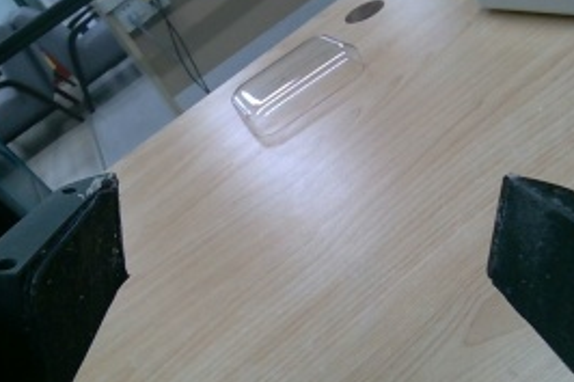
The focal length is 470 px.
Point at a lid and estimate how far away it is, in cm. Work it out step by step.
Location: (298, 87)
Edge pixels: (244, 120), (353, 45)
Apparent size = √((353 - 244)² + (120 - 45)²) = 132 px
Real size ≈ 13.5 cm
Depth = focal length · real size / apparent size = 470 · 13.5 / 132 = 48.1 cm
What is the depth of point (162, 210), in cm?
47.2
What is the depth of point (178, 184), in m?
0.495
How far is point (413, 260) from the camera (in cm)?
27.6
